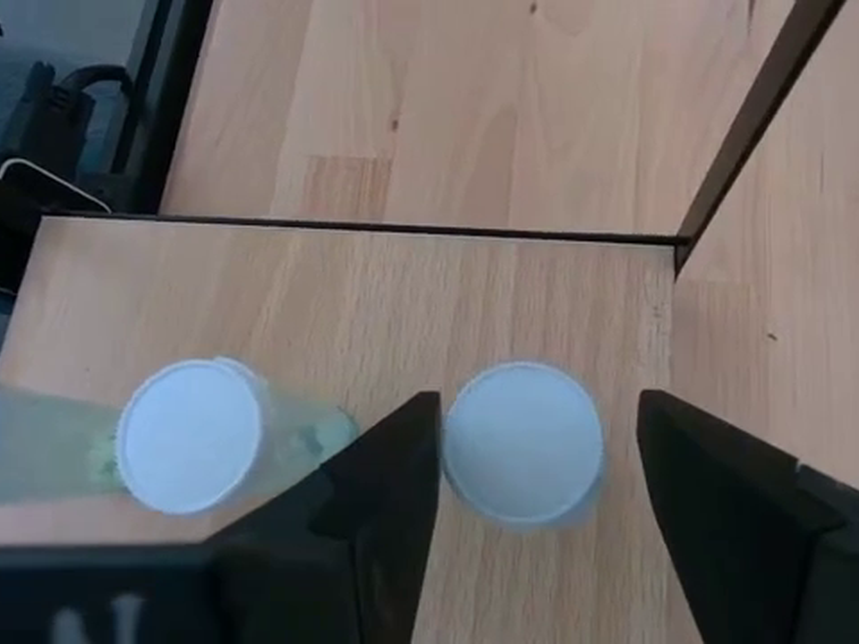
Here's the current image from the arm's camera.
Would a hand coming straight in from the right edge of the frame pass the bottle at pixel (20,444)'s horizontal position before reaching the white cap at pixel (521,426)'s?
Answer: no
If you push the bottle at pixel (20,444) sideways from its right side, as seen from the camera, does it move toward the gripper or away from the gripper?
Answer: away from the gripper
